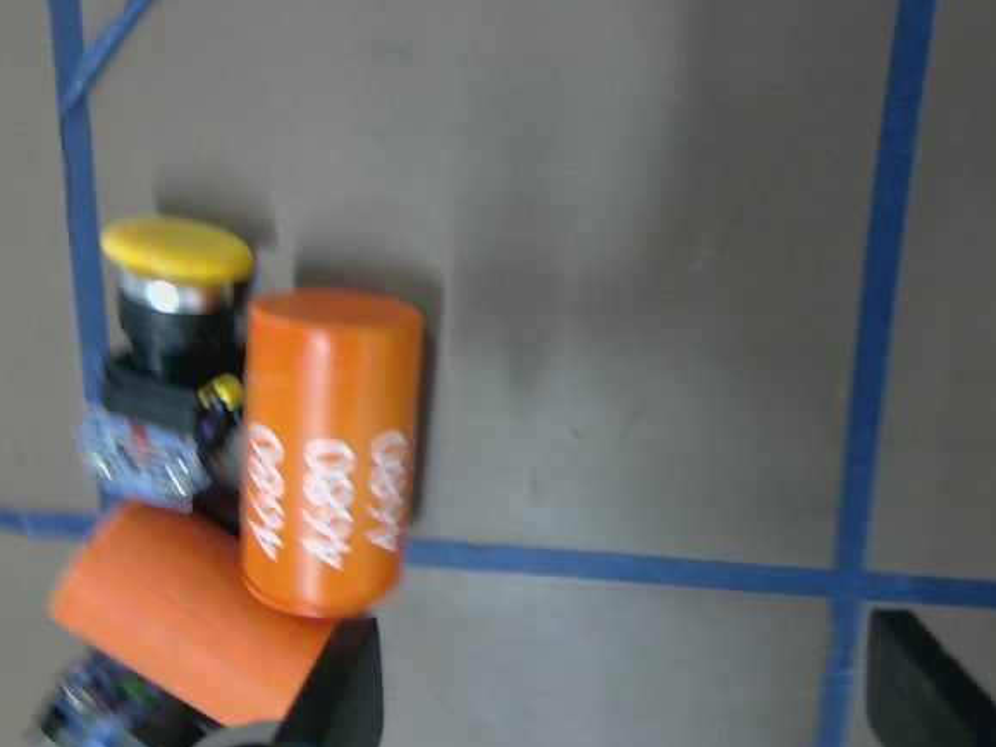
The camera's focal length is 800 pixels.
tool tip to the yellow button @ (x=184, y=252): 15.3 centimeters
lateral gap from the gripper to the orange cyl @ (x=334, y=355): 7.0 centimeters left
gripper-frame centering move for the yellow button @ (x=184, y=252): 11.5 centimeters left / 7.6 centimeters up
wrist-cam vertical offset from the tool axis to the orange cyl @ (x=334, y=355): 4.9 centimeters up
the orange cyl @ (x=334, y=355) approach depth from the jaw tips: 5.1 centimeters
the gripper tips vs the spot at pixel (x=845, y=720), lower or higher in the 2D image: higher
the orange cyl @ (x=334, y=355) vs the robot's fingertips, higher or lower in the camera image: higher
